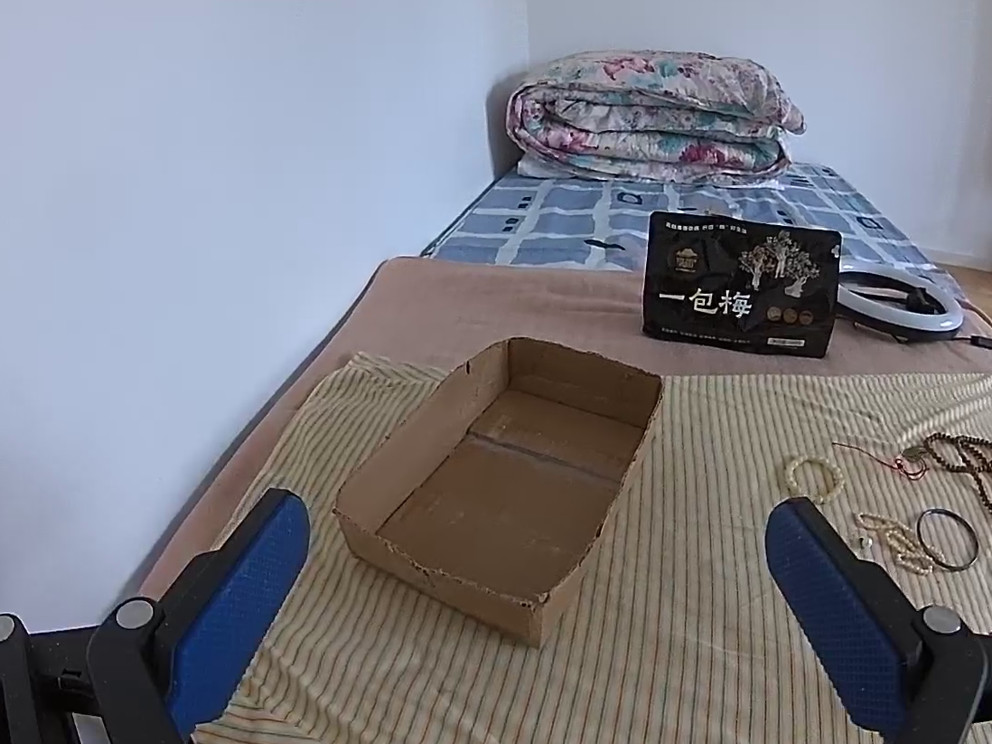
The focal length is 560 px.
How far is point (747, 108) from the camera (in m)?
1.179
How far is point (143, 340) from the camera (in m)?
0.391
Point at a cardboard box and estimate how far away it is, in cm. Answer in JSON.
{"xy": [486, 502], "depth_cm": 43.9}
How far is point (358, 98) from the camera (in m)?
0.700
